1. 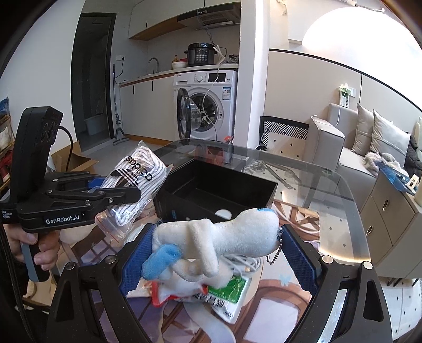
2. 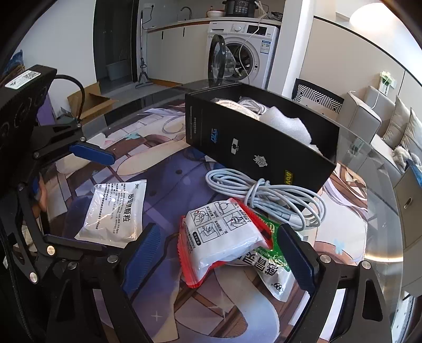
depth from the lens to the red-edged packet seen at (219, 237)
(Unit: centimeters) Looks like 10 cm.
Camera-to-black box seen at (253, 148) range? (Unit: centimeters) It's roughly 15 cm from the lens.
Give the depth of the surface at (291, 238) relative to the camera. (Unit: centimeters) Around 9 cm.
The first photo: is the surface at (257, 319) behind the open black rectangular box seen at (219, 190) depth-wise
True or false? False.
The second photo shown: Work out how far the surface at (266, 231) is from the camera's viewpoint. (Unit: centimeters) It's roughly 11 cm from the lens.
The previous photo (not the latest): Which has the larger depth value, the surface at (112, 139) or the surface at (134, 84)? The surface at (112, 139).
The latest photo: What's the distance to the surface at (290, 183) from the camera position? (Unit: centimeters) The camera is 14 cm from the surface at (290, 183).
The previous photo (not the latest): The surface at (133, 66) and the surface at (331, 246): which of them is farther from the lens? The surface at (133, 66), by depth.
